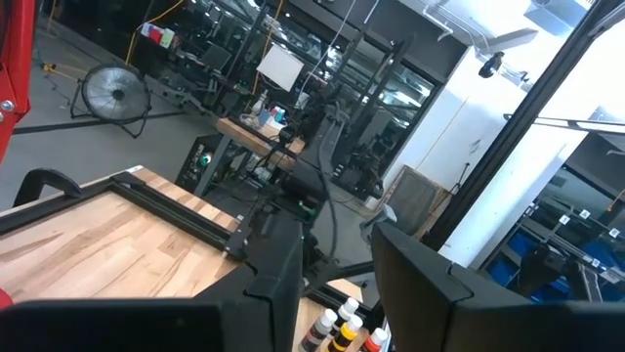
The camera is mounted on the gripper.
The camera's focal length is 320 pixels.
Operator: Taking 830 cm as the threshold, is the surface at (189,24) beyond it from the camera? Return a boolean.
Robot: False
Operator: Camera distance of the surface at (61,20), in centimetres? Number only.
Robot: 404.0
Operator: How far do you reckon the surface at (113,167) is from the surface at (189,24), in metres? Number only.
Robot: 2.329
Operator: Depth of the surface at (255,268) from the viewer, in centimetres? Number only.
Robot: 7.0
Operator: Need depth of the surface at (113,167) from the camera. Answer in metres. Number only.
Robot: 2.428
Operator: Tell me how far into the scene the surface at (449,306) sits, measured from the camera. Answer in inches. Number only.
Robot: 2.4
